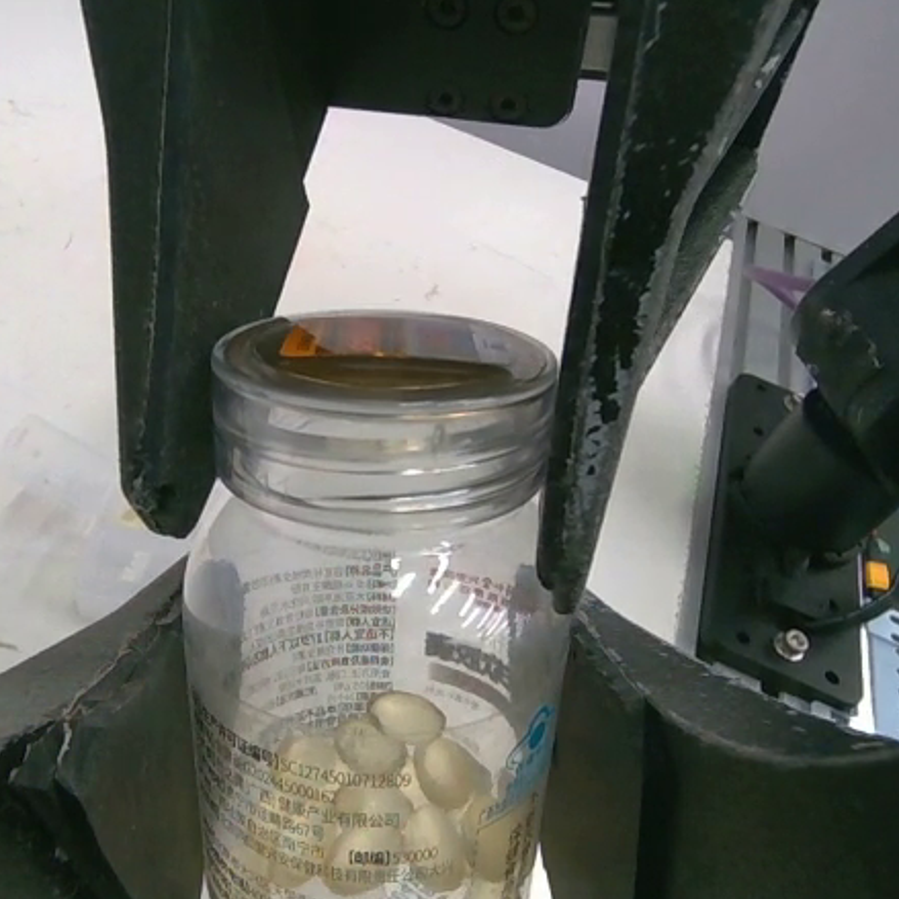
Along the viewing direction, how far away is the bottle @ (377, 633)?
8.8 centimetres
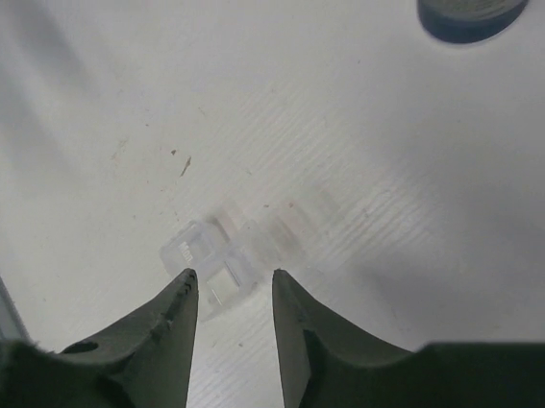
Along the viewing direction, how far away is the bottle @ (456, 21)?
17.2 centimetres
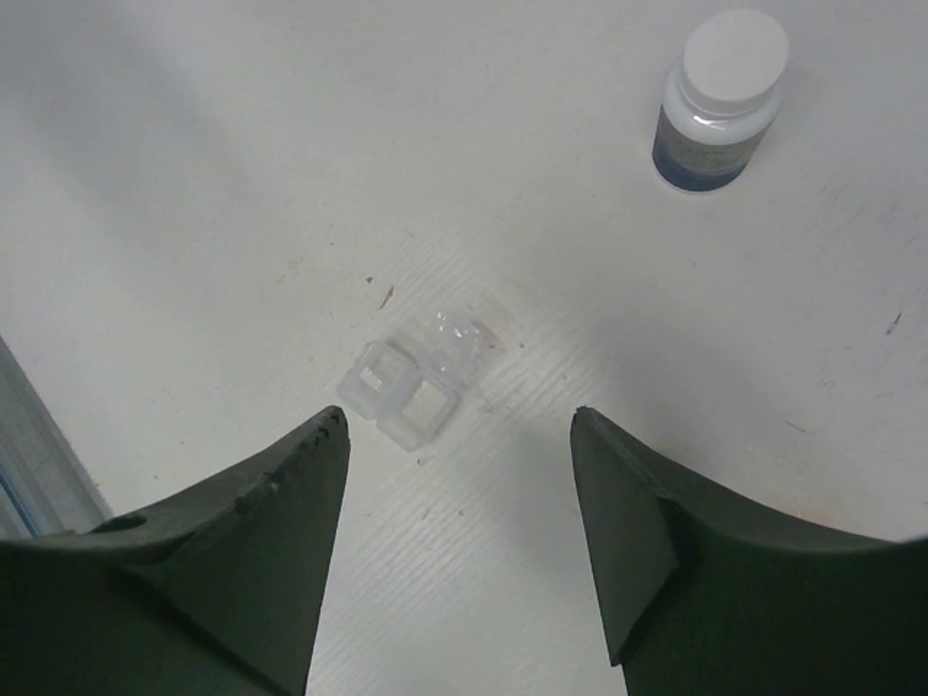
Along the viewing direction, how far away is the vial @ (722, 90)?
22.0 centimetres
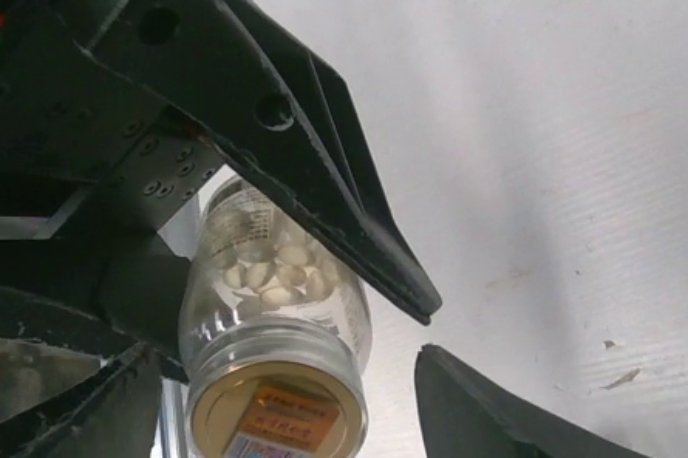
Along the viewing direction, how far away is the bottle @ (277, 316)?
13.4 centimetres
